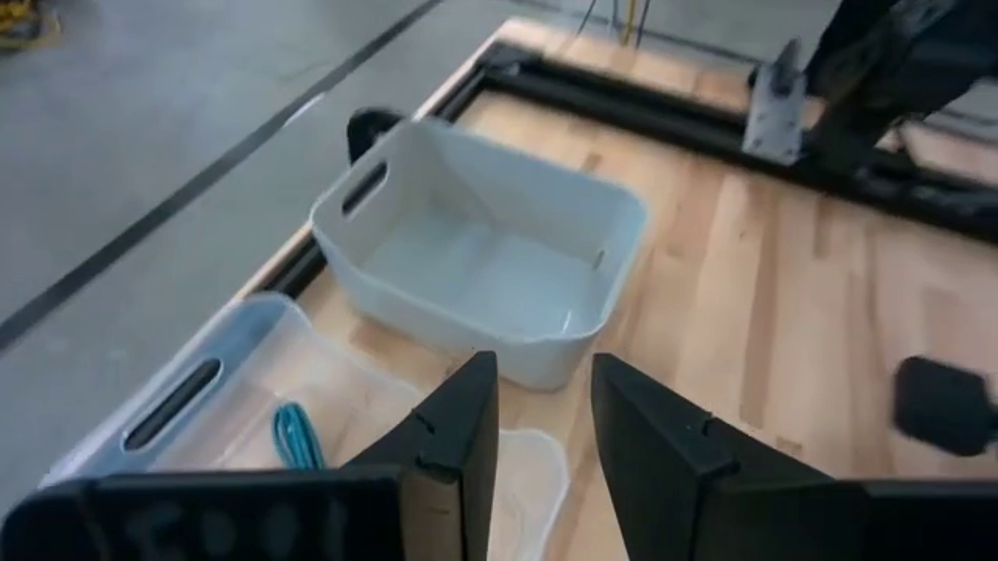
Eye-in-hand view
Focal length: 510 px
Along the gripper's pointing direction, the white bin located at (484, 265) lies ahead of the fingertips by 11.1 in.
Taken left-right from the claw, the white bin located at (484, 265) is located 1.0 in left.
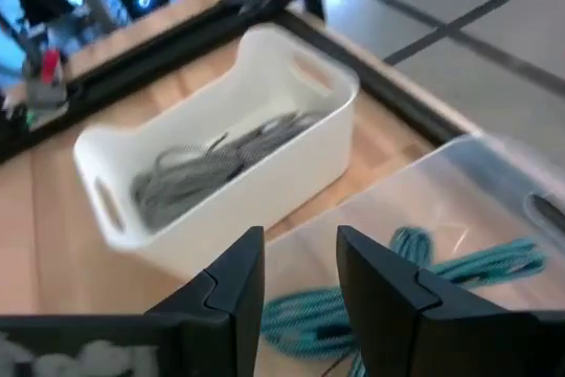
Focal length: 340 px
Along the gripper's pointing direction, the white bin located at (213, 156) lies ahead of the fingertips by 6.8 in.
Taken left-right from the claw, the white bin located at (213, 156) is located 2.4 in left.
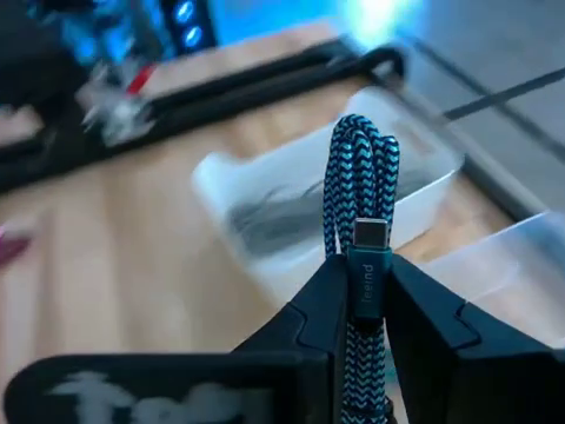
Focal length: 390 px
Taken left-right from the claw, the USB plug located at (369, 237) is located 0.1 in left.
